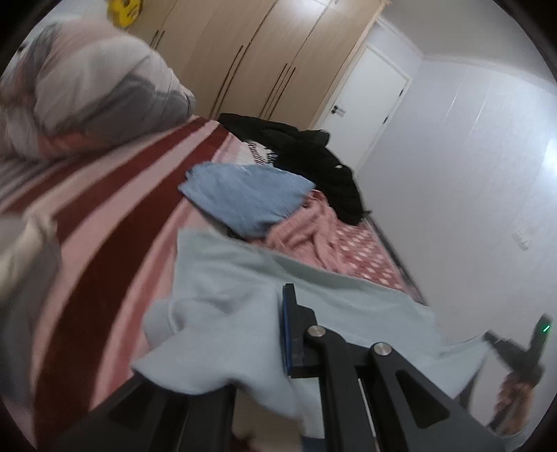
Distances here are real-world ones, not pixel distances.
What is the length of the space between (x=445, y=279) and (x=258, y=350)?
1850 millimetres

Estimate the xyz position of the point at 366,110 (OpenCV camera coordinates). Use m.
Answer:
(1.148, -1.592, 2.231)

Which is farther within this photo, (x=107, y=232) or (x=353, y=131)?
(x=353, y=131)

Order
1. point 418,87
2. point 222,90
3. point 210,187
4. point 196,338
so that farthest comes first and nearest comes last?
point 418,87 → point 222,90 → point 210,187 → point 196,338

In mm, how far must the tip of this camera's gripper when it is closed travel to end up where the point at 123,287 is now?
203

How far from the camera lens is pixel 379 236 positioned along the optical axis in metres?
2.142

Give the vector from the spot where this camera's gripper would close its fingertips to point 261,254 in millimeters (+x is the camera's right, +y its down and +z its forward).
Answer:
(-24, -3, 202)

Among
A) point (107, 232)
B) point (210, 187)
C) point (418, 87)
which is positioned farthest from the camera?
point (418, 87)

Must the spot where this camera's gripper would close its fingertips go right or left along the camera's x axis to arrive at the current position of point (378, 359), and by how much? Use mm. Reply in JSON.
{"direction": "right", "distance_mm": 38}

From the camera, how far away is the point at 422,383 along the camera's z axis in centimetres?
4.6

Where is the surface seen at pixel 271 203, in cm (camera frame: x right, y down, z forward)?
(-1.1, -5.4, 37.7)

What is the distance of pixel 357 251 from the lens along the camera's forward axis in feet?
1.752

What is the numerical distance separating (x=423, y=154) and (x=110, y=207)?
8.066 ft

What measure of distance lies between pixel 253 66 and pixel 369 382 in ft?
6.650

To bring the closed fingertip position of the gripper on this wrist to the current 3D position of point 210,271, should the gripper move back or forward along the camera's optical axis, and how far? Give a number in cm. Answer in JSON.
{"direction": "forward", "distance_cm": 16.6}

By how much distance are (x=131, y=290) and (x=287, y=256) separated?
0.234 meters

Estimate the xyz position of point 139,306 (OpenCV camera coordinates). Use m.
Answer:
(-0.159, 0.084, 0.200)

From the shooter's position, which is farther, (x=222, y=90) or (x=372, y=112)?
(x=372, y=112)

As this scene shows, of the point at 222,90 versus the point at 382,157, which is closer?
the point at 222,90

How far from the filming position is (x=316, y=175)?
671mm

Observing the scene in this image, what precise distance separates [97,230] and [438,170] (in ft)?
7.567

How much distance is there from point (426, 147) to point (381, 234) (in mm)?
1095

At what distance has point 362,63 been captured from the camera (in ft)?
5.936

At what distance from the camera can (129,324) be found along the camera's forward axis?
0.176 meters

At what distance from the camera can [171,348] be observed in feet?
0.205

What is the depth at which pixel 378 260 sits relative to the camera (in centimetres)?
55.3

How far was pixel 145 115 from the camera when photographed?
1.485ft
